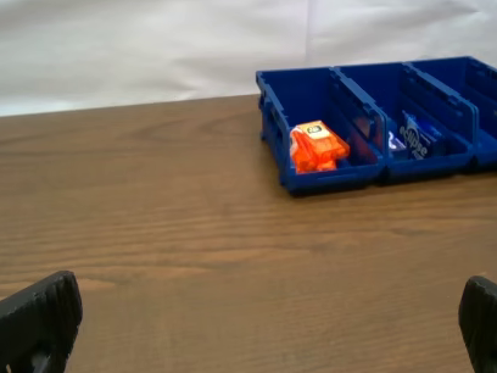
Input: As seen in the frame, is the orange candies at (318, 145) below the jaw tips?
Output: No.
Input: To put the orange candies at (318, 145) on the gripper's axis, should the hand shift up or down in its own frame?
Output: Shift down.
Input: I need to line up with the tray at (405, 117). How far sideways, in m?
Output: 0.150 meters right.
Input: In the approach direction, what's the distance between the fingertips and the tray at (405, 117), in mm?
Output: About 392 millimeters along the axis.
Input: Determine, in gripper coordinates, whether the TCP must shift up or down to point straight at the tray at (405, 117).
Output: You'd move down.
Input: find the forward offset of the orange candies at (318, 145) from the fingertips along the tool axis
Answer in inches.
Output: 11.9 inches ahead.
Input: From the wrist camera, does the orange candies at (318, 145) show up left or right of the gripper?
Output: I'm going with right.
